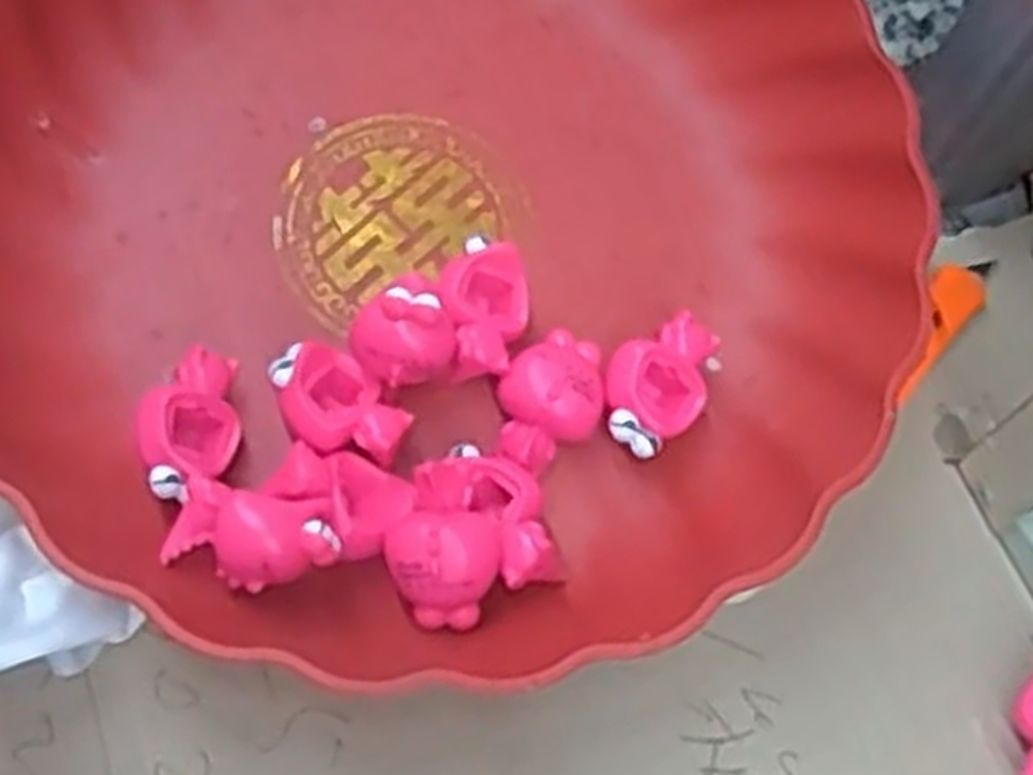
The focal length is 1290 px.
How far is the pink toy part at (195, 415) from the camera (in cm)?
31.6
